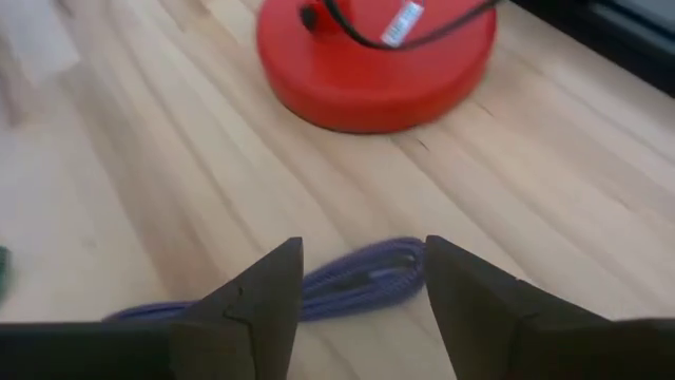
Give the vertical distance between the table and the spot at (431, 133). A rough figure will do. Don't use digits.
Zero inches
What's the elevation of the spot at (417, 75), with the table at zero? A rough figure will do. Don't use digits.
One inch
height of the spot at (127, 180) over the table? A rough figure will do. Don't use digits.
Zero inches
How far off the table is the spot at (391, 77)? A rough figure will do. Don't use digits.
One inch
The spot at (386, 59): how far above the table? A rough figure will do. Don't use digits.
One inch
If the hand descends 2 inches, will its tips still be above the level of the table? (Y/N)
Y
